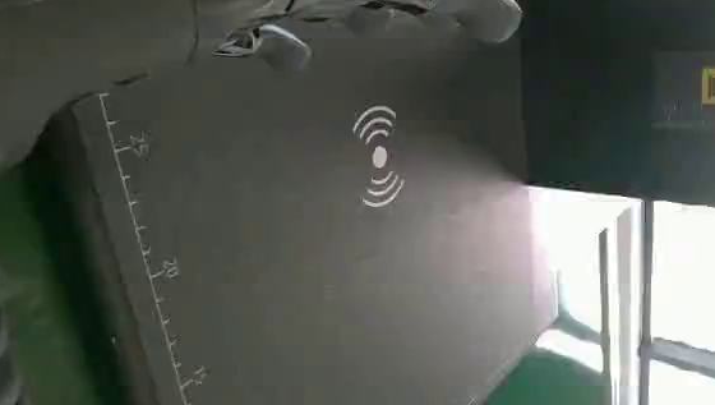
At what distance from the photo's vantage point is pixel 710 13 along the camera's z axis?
0.296 meters

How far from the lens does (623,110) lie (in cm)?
34.9

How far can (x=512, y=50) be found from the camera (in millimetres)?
384

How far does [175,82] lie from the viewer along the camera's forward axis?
20.6cm

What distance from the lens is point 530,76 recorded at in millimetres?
392

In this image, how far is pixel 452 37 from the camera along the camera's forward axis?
328 mm

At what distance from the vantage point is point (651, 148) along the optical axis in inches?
13.53

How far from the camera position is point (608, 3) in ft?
1.101

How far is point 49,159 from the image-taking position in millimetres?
197
